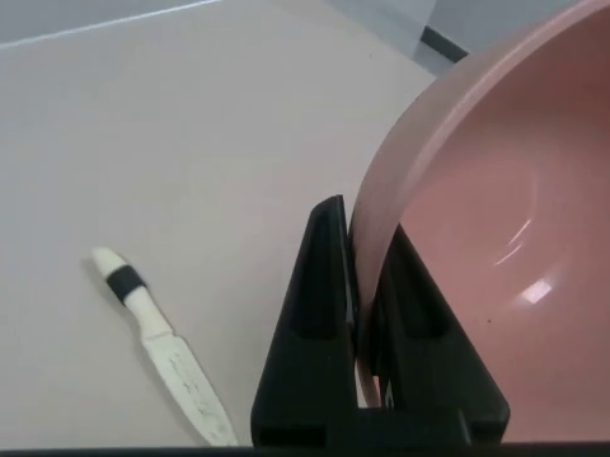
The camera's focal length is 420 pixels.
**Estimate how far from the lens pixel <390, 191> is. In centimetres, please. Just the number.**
8.5

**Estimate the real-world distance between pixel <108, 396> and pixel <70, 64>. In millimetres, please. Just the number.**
400

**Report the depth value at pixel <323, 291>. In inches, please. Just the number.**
3.3

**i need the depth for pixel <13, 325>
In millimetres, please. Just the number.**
294

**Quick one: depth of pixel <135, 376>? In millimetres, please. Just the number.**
289

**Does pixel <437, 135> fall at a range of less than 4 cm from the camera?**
no

